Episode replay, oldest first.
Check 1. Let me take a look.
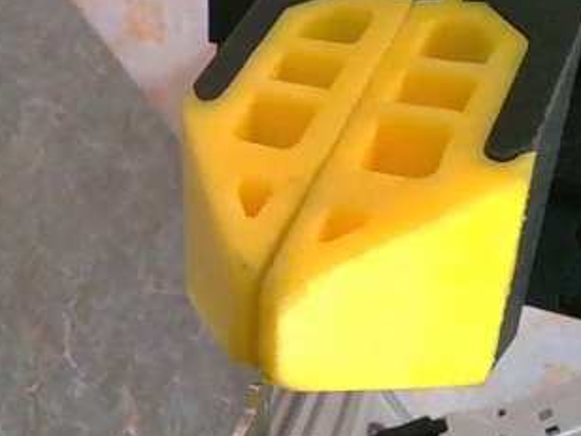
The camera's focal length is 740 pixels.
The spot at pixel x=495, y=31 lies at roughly 4.4 inches from the camera.
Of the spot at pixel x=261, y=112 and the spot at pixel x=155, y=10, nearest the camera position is the spot at pixel x=261, y=112.
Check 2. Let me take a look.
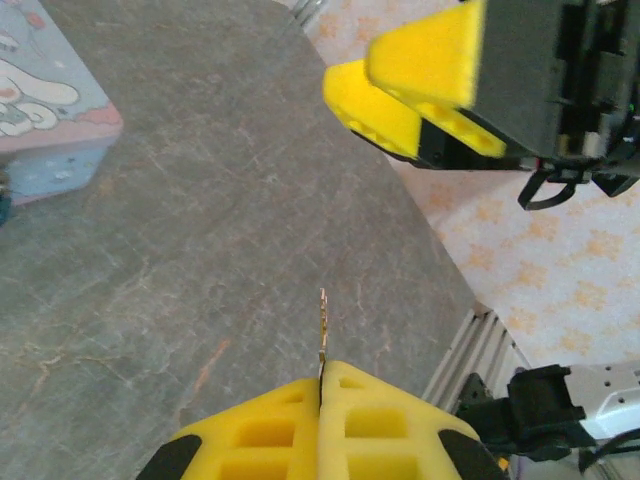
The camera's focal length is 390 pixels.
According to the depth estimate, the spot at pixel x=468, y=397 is 21.6 inches from the camera.
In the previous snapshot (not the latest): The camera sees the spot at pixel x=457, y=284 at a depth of 3.7 inches.
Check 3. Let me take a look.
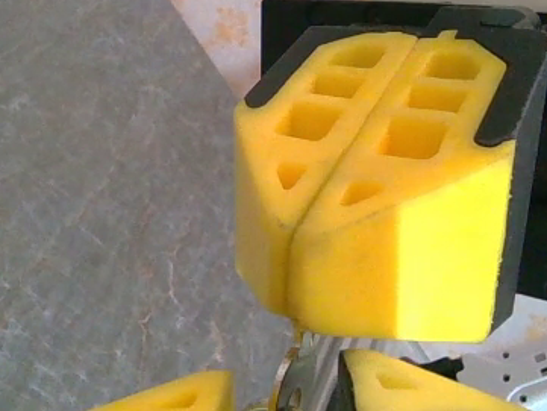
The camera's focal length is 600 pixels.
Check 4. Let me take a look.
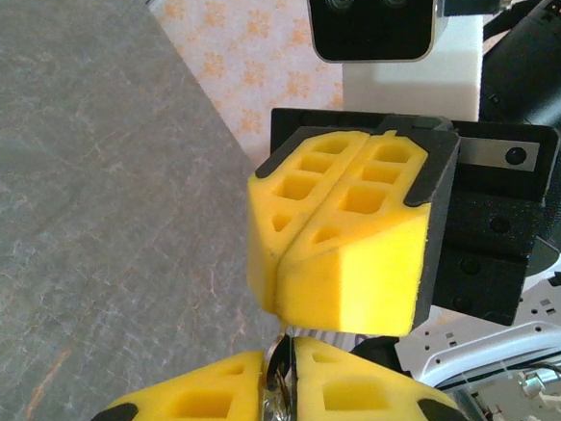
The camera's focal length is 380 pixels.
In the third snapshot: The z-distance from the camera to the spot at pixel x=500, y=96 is 3.9 inches.
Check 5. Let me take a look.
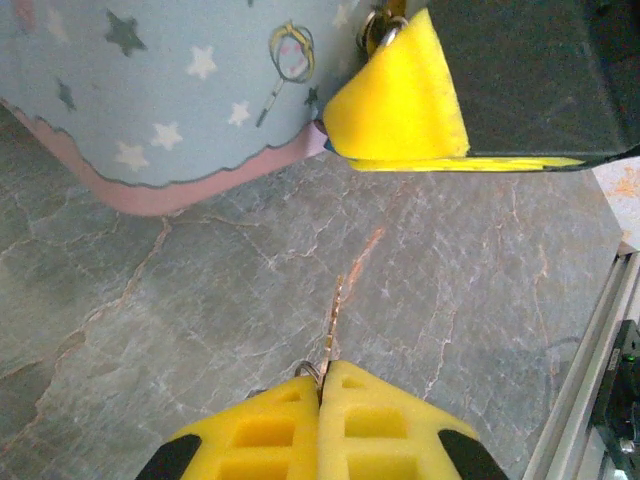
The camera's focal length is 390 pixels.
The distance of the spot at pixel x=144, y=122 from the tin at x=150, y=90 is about 0.3 inches.
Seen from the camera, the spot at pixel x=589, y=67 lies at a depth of 3.3 inches.
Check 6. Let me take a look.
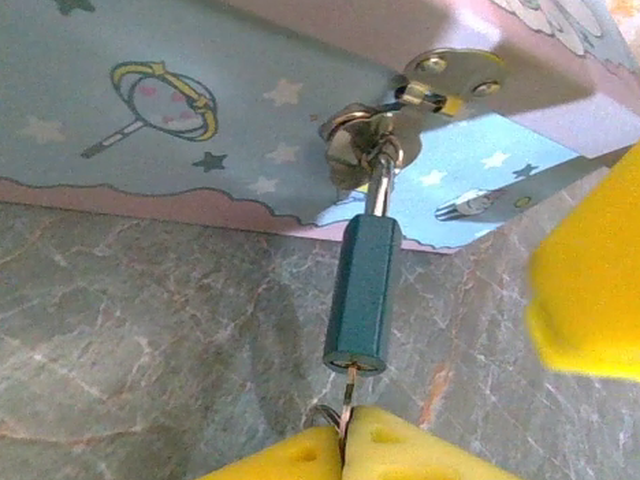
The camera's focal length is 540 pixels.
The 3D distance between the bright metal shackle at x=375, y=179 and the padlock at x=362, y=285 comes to 0.8 inches.
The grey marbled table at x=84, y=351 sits 3.9 inches from the camera.
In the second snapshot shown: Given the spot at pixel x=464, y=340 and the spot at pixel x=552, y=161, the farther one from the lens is the spot at pixel x=464, y=340.
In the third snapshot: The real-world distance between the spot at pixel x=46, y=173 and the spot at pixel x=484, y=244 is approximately 15.9 inches.
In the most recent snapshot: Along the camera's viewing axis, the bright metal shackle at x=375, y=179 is 3.9 inches out.
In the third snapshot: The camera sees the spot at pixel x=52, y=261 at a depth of 16.0 inches.
